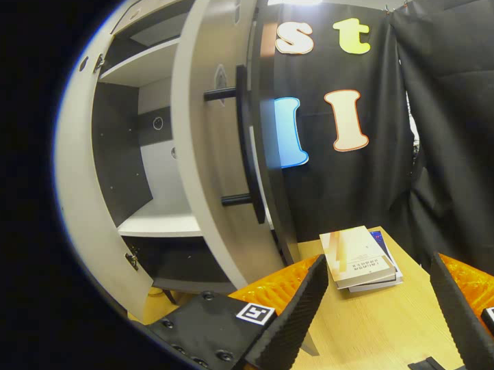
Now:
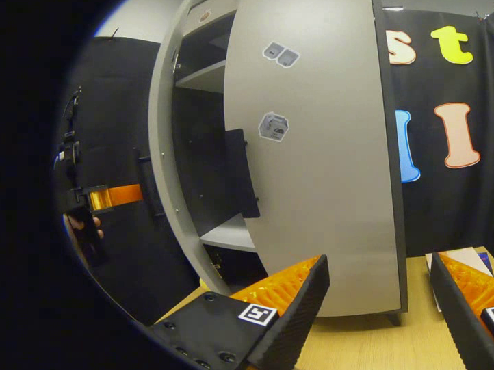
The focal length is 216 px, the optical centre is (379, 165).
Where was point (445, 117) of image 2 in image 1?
[334, 104]
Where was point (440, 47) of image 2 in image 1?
[339, 38]
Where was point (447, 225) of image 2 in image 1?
[341, 206]
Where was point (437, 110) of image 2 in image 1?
[327, 97]
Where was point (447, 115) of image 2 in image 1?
[336, 101]
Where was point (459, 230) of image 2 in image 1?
[353, 211]
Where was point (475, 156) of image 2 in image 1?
[364, 140]
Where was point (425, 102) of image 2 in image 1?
[316, 89]
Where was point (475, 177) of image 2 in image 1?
[366, 159]
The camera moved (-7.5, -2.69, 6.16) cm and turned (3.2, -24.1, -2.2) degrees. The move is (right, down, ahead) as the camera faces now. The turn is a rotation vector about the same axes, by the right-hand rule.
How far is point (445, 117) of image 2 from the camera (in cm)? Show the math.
Same point in image 1: (334, 104)
Lens distortion: too large to triangulate
Depth ≈ 85.6 cm
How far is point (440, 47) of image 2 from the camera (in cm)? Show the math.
Same point in image 1: (339, 38)
Lens distortion: too large to triangulate
Depth ≈ 84.8 cm
